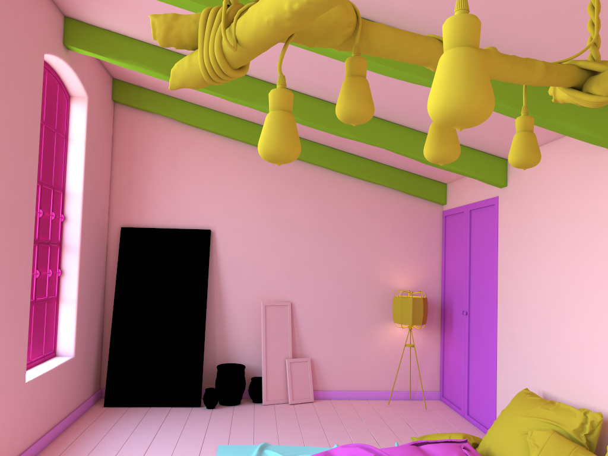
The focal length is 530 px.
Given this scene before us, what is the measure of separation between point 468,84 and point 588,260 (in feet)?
12.6

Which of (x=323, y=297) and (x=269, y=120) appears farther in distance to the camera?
(x=323, y=297)

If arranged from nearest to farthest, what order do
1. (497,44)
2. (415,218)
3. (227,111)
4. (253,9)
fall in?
(253,9)
(497,44)
(227,111)
(415,218)

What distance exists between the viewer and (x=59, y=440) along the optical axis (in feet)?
16.8

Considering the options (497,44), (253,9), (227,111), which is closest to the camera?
(253,9)

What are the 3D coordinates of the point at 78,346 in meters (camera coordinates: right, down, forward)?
(-2.51, 1.25, 5.84)

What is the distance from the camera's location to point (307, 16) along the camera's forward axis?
1107 mm

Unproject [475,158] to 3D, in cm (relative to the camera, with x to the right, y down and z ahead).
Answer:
(176, -77, 541)

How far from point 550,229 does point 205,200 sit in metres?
4.23

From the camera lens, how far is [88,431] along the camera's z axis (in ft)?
17.8

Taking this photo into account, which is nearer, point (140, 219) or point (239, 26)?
point (239, 26)

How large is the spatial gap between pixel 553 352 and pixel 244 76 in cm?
382

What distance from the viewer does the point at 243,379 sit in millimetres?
6607

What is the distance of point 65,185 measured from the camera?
19.1ft

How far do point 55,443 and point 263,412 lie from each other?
227 cm

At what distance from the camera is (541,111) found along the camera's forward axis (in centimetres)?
357

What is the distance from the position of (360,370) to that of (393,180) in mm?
2594

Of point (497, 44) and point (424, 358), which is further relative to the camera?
point (424, 358)

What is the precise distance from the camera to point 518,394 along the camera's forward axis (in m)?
4.53

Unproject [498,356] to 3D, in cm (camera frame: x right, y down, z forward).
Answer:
(203, 128, 550)

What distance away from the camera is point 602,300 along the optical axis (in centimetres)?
389

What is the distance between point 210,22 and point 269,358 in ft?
19.1

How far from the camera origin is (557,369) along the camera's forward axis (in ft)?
14.5
